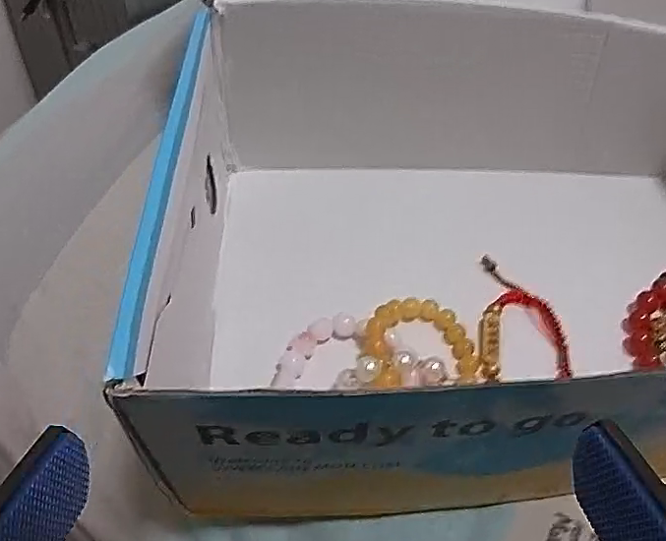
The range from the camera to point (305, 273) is 33 cm.
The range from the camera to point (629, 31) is 32 cm.
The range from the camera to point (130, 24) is 63 cm.
